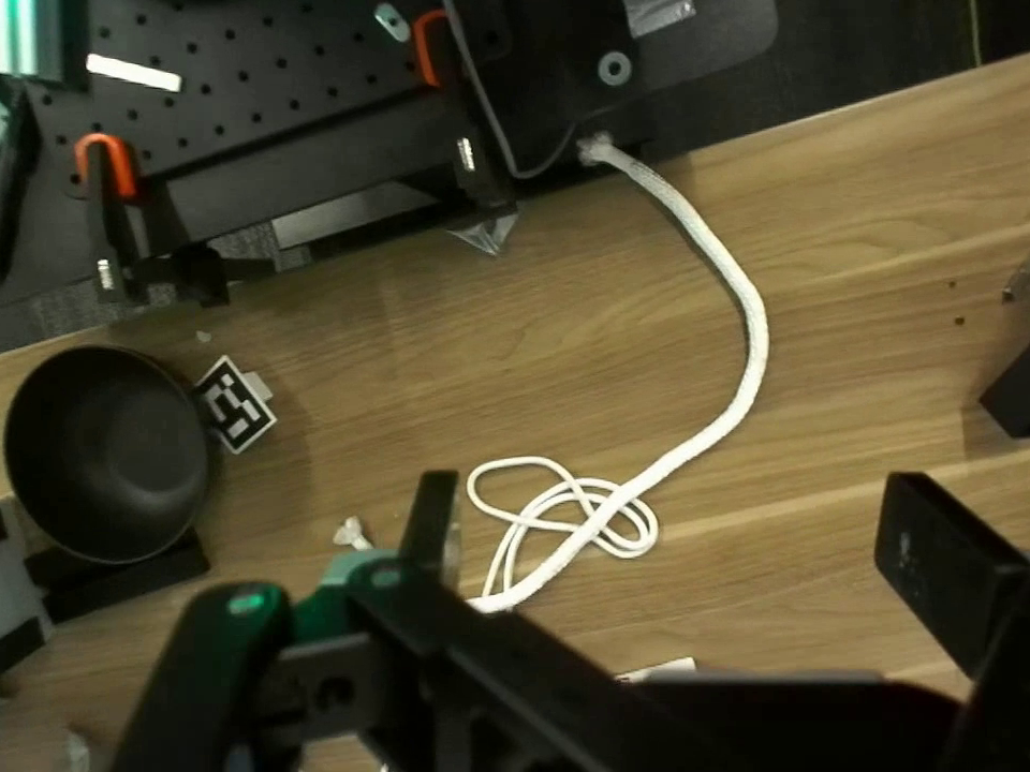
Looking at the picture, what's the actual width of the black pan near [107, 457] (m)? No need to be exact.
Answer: 0.17 meters
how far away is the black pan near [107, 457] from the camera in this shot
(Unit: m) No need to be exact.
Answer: 0.67 meters
